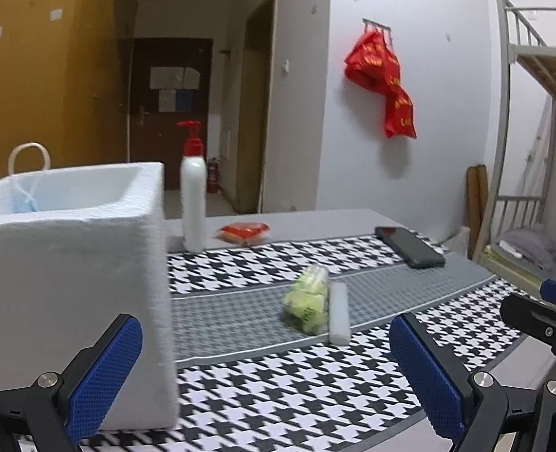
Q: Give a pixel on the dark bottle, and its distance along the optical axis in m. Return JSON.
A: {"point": null, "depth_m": null}
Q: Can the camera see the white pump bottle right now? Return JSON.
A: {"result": true}
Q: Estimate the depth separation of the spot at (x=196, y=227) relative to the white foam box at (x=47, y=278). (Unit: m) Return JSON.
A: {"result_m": 0.332}
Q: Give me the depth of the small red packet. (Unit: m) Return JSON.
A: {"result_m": 0.503}
